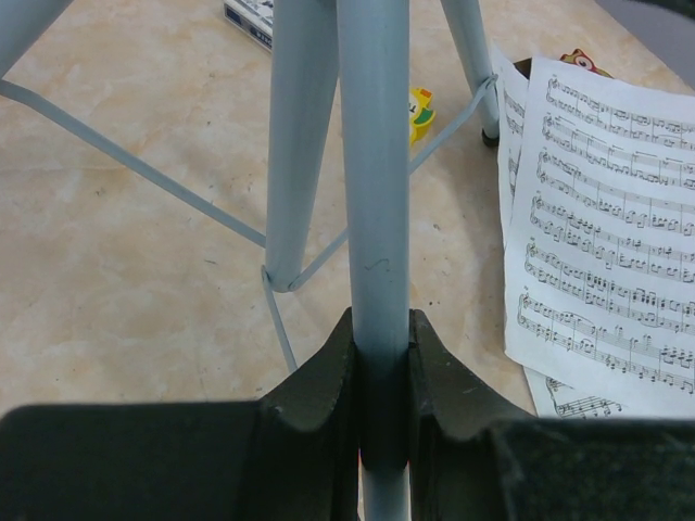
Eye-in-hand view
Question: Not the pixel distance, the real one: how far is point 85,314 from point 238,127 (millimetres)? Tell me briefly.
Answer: The distance of point 85,314 from point 238,127 is about 162 millimetres.

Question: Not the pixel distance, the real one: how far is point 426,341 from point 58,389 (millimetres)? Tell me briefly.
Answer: The distance of point 426,341 from point 58,389 is about 226 millimetres.

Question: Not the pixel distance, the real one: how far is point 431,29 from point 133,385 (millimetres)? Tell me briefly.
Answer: The distance of point 431,29 from point 133,385 is about 389 millimetres.

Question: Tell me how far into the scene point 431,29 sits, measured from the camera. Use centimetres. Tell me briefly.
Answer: The range from the camera to point 431,29 is 43.8 centimetres.

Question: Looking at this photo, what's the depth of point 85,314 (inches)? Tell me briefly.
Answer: Point 85,314 has a depth from the camera of 10.8 inches.

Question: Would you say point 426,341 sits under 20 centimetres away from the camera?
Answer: yep

